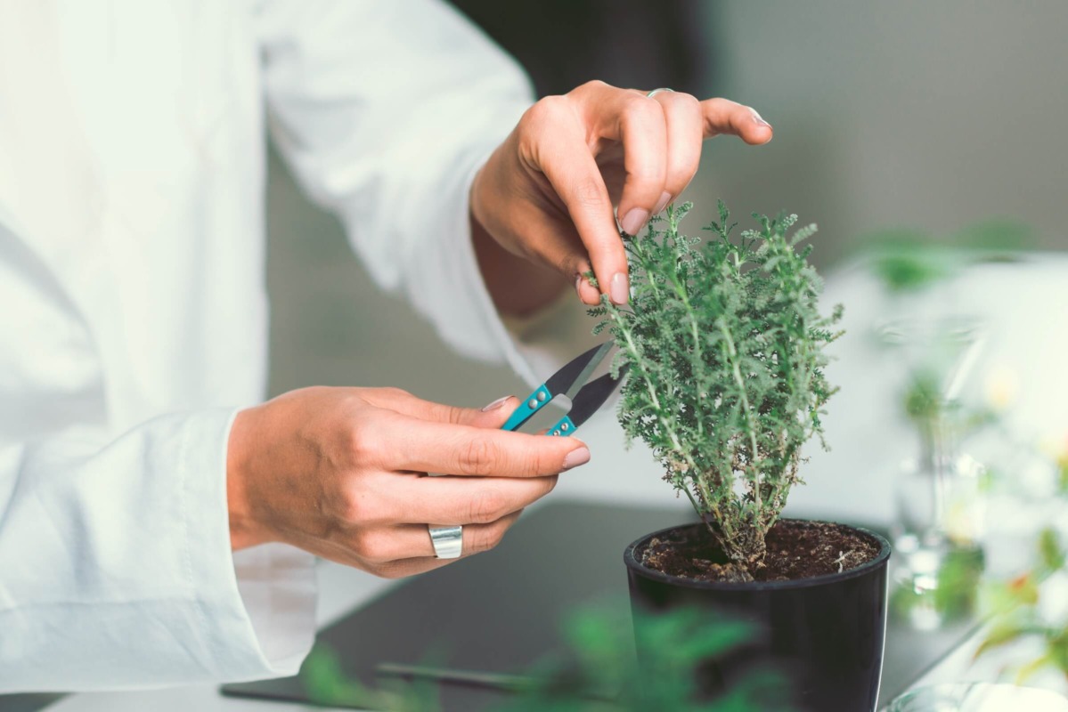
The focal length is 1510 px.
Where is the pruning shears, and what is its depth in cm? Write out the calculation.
Location: (573, 391)
Edges: (502, 429), (625, 366)
Apparent size = √((625 - 502)² + (429 - 366)²) = 138 px
Physical size ≈ 5.8 cm
Distance = focal length · physical size / apparent size = 1510 · 5.8 / 138 = 63.5 cm
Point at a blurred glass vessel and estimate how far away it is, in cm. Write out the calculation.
Location: (937, 475)
Edges: (934, 317), (937, 627)
Apparent size = √((937 - 934)² + (627 - 317)²) = 310 px
Physical size ≈ 17.7 cm
Distance = focal length · physical size / apparent size = 1510 · 17.7 / 310 = 86.2 cm
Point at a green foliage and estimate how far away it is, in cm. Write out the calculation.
Location: (725, 365)
Edges: (722, 205), (747, 570)
Apparent size = √((747 - 722)² + (570 - 205)²) = 366 px
Physical size ≈ 14.0 cm
Distance = focal length · physical size / apparent size = 1510 · 14.0 / 366 = 57.8 cm
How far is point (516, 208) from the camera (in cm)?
79.9
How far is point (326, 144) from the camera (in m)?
1.15
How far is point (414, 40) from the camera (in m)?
1.15
